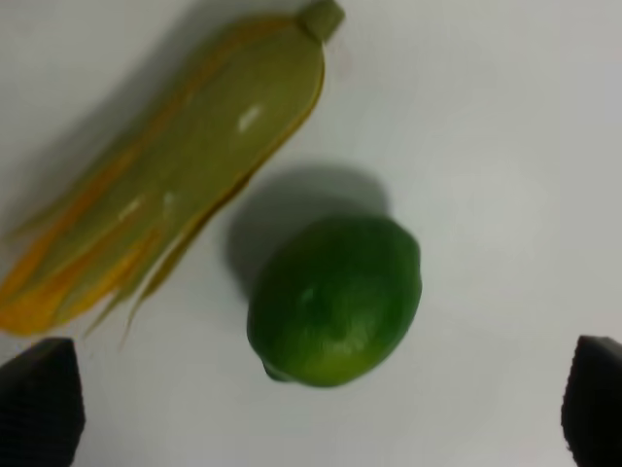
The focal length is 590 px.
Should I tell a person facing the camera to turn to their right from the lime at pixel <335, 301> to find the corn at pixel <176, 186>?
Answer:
Yes.
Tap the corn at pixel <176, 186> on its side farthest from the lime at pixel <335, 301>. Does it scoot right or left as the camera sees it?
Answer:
Right.
